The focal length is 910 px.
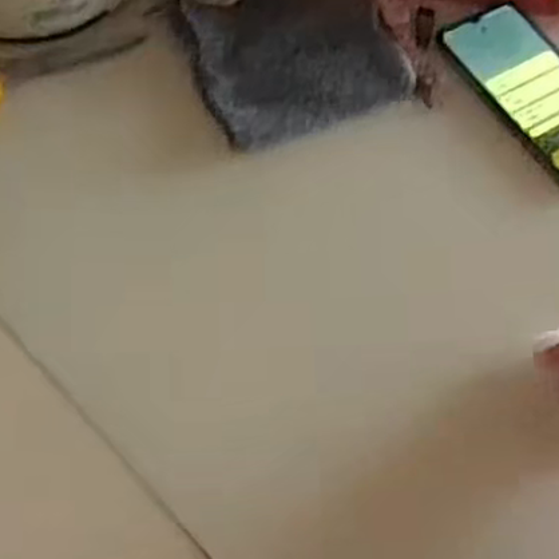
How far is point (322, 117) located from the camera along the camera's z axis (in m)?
0.637

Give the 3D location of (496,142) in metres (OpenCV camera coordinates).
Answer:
(0.156, -0.098, 0.651)

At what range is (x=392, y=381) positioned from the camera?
0.546 metres

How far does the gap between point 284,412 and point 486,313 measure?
5.42 inches

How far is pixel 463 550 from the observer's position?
51.0 centimetres

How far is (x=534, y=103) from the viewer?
661mm

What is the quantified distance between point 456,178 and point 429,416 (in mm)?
174

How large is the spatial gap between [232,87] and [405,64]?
0.429 ft

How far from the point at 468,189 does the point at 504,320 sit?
0.346 ft

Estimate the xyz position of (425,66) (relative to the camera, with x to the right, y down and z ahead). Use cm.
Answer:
(10.9, -15.9, 67.4)

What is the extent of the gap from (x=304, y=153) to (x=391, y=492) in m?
0.234

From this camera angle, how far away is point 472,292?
56.8 cm

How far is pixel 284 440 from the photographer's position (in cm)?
54.1

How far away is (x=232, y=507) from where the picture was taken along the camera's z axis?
0.528 meters

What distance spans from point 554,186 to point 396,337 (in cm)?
18.3

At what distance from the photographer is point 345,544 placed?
0.522 m

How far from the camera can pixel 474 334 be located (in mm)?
551

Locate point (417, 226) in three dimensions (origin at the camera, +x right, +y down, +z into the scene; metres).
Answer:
(0.089, -0.034, 0.587)
